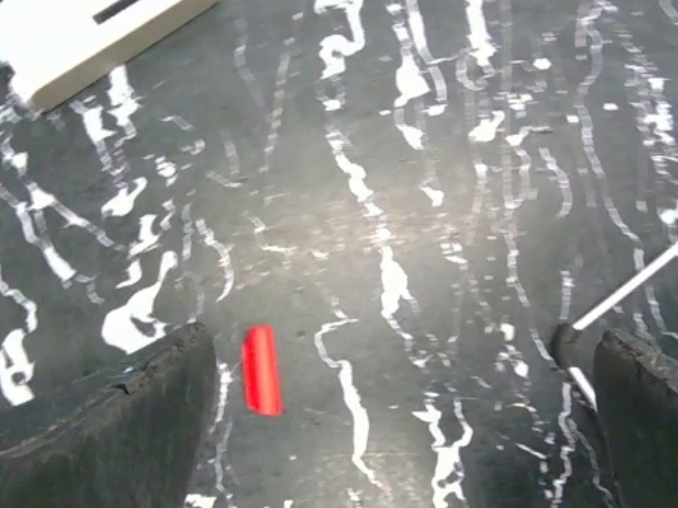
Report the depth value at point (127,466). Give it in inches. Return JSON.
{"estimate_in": 4.2}
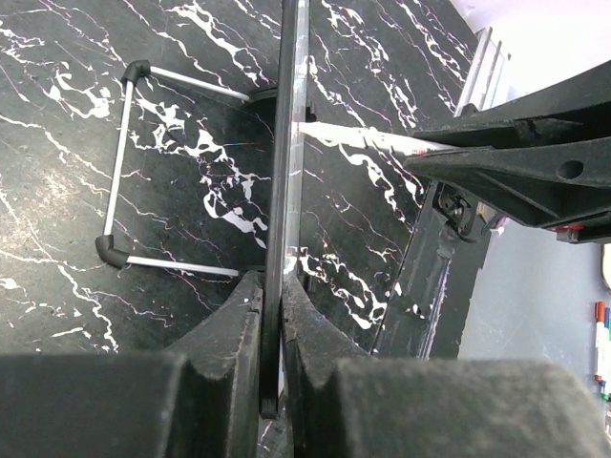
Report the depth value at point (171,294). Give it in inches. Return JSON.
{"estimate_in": 11.5}
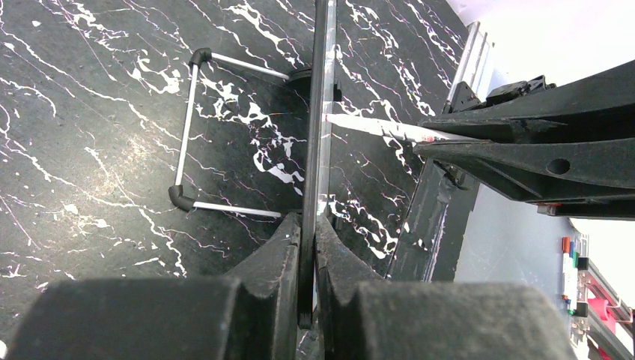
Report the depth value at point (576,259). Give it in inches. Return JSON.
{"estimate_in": 28.6}
